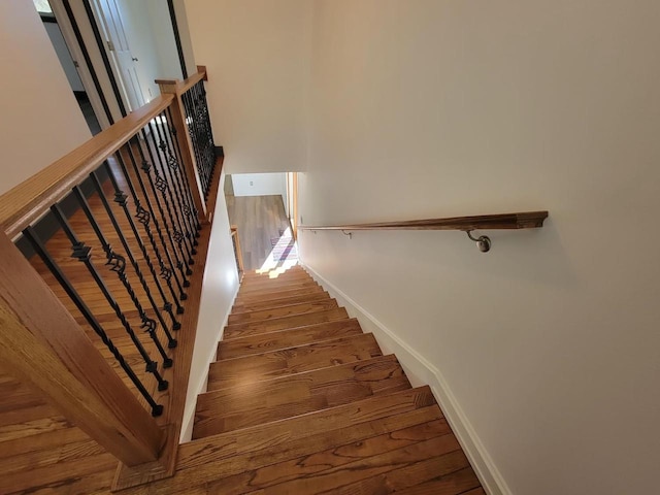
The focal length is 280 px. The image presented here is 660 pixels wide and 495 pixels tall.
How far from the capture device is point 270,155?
376 cm

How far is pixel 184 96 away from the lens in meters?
2.10

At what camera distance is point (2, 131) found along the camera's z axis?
5.09ft

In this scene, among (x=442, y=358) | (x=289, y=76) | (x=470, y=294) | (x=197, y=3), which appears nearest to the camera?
(x=470, y=294)

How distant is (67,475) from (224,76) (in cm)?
340

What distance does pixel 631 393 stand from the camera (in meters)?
0.57

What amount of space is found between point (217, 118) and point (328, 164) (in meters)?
1.58

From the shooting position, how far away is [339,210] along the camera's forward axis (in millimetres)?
2602

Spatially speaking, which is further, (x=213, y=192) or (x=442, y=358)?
(x=213, y=192)

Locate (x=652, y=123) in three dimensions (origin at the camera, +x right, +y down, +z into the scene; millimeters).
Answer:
(550, -212, 477)

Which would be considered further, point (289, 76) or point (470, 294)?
point (289, 76)

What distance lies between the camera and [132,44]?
134 inches

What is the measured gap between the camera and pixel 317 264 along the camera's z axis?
4.07m

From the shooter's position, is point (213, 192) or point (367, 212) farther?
point (213, 192)

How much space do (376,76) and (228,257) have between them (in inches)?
91.1

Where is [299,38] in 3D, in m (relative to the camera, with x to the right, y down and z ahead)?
(-0.32, -2.23, 2.98)

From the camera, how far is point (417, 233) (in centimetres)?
129

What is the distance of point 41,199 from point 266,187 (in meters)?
8.67

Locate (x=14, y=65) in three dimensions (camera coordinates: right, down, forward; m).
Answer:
(-1.86, -1.07, 1.65)

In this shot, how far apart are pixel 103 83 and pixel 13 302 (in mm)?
3444

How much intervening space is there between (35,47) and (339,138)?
2096 millimetres

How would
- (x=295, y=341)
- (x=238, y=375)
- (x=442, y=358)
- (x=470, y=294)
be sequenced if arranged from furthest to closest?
1. (x=295, y=341)
2. (x=238, y=375)
3. (x=442, y=358)
4. (x=470, y=294)

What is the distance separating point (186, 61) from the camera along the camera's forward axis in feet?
10.8
